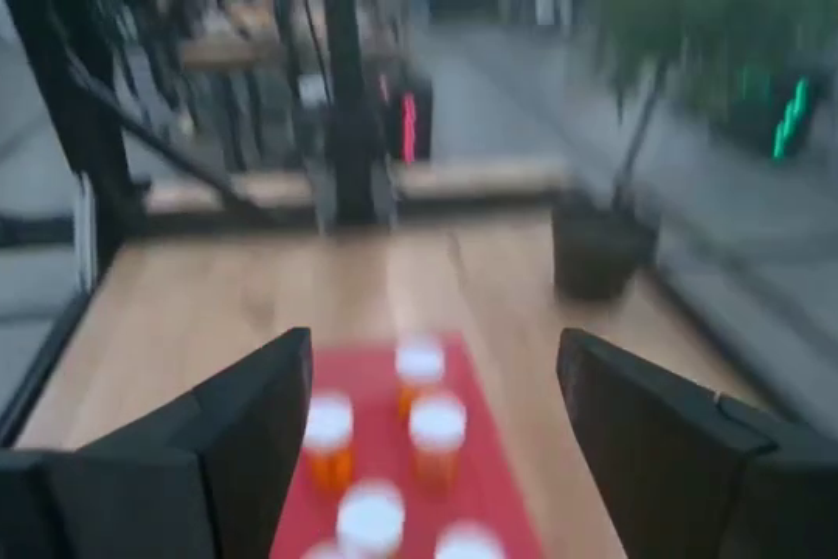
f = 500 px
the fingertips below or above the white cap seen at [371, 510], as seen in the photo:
above
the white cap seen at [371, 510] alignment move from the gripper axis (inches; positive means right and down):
-0.7, 7.6
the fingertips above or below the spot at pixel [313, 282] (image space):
below
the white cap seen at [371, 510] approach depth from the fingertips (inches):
5.8
